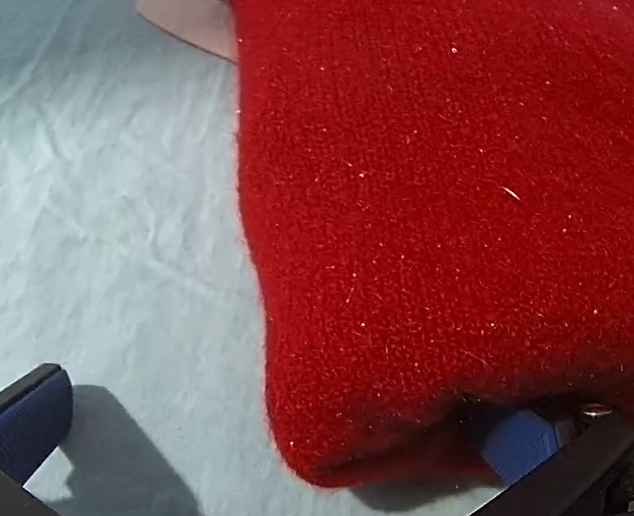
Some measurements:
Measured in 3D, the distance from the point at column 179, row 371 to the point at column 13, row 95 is 11.4 centimetres.
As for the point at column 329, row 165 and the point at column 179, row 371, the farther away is the point at column 179, row 371.
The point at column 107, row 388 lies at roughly 16.3 centimetres from the camera.
